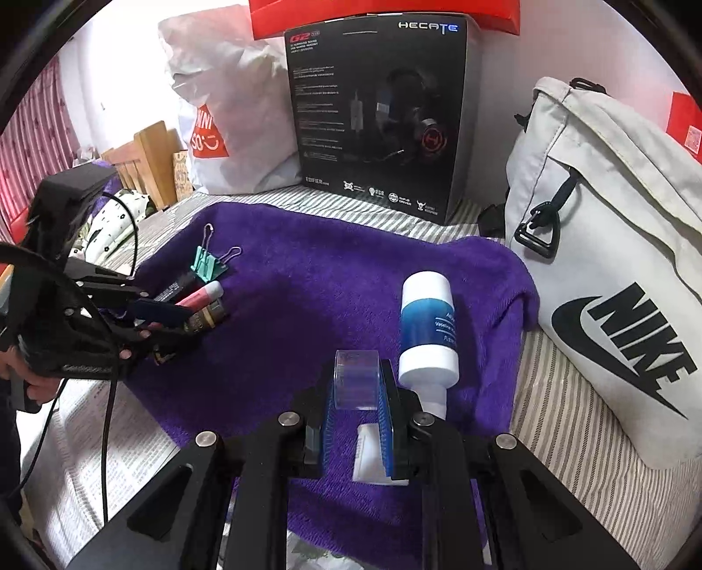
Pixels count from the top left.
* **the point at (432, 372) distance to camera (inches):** 5.4
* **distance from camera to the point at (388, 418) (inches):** 3.2
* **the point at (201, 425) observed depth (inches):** 5.7
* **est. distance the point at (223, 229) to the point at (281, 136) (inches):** 5.9
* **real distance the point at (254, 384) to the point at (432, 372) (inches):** 4.5
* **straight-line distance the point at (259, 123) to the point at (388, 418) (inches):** 13.8
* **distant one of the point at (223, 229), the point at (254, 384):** point at (223, 229)
